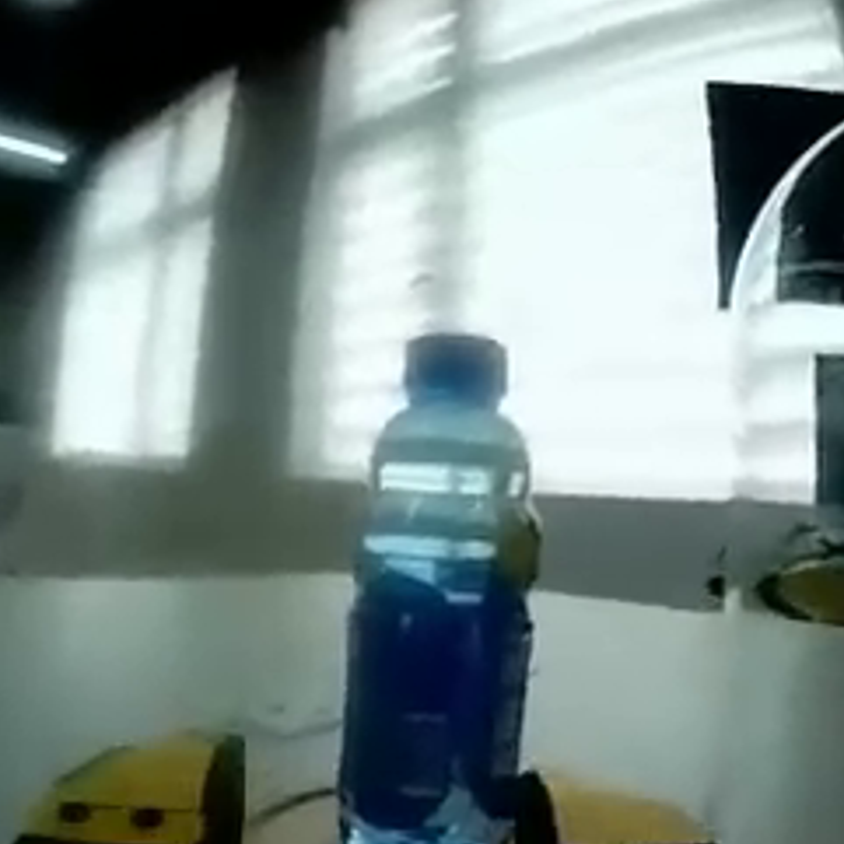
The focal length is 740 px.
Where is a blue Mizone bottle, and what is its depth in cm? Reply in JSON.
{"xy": [432, 639], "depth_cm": 25.2}
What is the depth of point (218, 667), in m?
0.602
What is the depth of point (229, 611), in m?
0.864
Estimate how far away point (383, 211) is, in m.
2.268
